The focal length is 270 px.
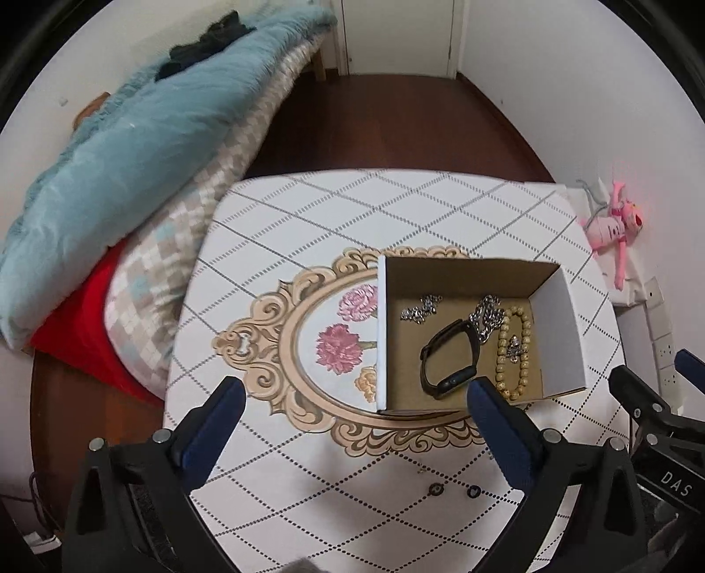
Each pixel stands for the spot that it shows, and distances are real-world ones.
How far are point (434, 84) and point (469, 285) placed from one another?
1980 mm

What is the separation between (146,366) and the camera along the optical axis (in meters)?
0.26

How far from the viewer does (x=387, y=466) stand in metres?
0.20

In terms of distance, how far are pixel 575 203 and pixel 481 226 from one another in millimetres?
654

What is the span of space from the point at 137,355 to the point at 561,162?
1.38 metres

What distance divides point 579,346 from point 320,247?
282 mm

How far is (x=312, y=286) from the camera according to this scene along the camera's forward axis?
11.06 inches

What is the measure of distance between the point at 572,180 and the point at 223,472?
126.3cm

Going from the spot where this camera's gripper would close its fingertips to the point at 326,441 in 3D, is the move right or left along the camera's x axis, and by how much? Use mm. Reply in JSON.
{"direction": "left", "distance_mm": 24}

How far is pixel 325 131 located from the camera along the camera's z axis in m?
1.14

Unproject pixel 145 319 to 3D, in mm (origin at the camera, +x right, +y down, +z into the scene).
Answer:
(-264, 25, 268)

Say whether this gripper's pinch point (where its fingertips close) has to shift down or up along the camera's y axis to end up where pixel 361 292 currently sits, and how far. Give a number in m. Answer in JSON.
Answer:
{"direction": "up", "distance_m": 0.042}

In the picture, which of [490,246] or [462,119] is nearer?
[490,246]

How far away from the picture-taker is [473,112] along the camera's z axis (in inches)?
48.26

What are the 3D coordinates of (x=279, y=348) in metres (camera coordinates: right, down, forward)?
(-0.073, 0.048, 0.254)

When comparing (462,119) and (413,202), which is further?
(462,119)

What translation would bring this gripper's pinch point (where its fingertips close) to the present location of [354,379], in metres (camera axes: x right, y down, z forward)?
(0.001, 0.037, 0.108)

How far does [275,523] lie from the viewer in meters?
0.18

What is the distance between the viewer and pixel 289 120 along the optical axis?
1225 mm

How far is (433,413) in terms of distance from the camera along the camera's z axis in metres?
0.22

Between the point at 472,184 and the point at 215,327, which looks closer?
the point at 215,327

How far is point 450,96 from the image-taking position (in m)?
1.32

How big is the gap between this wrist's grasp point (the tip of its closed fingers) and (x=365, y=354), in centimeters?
11.9

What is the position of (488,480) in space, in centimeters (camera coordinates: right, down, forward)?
(12.4, 16.7, 18.6)

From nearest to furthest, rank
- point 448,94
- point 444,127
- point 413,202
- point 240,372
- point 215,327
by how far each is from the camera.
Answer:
point 240,372
point 215,327
point 413,202
point 444,127
point 448,94

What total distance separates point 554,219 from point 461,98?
5.338 feet

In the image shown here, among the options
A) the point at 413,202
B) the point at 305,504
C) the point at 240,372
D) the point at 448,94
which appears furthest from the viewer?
the point at 448,94
